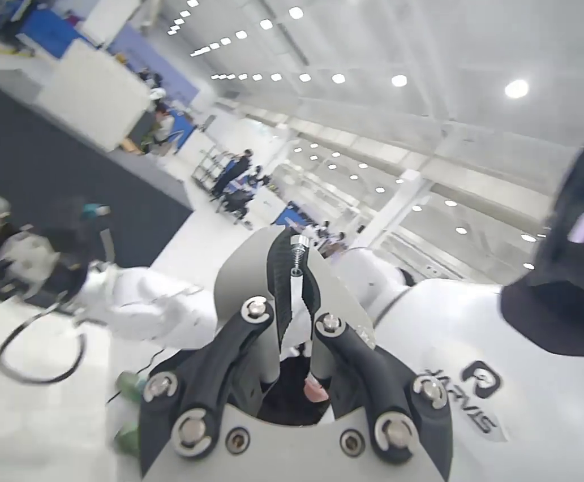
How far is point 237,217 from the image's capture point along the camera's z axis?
225.18 inches

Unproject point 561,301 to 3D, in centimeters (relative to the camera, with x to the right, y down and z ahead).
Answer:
(32.7, 7.3, 30.3)

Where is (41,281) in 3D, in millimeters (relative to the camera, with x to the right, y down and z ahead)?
(-300, 48, 309)

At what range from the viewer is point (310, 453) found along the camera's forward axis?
0.055m

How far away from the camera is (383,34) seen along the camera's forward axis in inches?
157.00

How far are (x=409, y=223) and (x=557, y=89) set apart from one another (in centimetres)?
322.5

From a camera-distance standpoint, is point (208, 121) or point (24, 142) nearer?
point (24, 142)

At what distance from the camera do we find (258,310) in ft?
0.293

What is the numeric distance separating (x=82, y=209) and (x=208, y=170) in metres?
6.054

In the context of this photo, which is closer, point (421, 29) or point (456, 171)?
point (421, 29)

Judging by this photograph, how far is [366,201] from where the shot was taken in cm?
679.6

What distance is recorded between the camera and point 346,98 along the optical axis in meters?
5.907

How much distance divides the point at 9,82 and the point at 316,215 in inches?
248.08

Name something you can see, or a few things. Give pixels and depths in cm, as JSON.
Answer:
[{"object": "bolt", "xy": [296, 258], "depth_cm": 13.1}]

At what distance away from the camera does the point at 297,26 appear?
4949 millimetres

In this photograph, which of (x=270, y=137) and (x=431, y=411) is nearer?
(x=431, y=411)

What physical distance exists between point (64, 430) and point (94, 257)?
0.967 ft

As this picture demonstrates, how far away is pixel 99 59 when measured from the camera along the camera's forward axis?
814 millimetres
